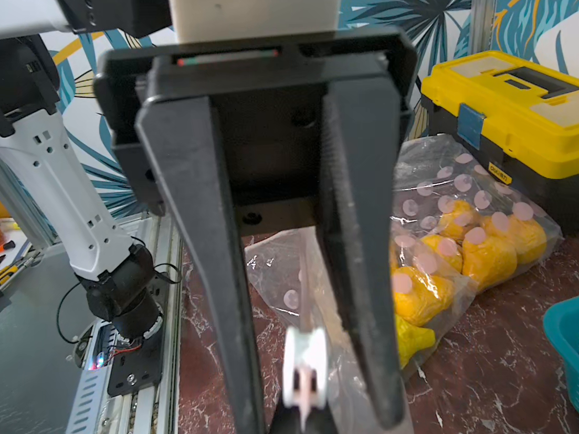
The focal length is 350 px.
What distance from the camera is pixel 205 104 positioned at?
0.300 ft

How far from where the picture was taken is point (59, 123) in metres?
0.379

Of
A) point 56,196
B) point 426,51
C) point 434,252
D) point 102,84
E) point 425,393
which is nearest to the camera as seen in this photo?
point 102,84

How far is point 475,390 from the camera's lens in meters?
0.415

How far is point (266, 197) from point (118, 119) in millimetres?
55

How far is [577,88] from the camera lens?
0.515 m

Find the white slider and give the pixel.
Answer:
[304,365]

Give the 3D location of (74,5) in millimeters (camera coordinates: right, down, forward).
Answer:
(-118, -109, 191)

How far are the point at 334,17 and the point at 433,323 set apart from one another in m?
0.429

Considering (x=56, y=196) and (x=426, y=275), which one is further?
(x=426, y=275)

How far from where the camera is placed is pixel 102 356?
555 millimetres

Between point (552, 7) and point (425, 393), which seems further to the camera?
point (552, 7)

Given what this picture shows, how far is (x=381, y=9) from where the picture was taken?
68.3 cm

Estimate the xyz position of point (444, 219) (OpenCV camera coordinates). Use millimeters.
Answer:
(236, 2, 533)

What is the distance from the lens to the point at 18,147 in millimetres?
350

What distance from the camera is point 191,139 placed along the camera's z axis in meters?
0.088

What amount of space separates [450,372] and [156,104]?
0.463 m

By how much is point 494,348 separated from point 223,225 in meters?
0.479
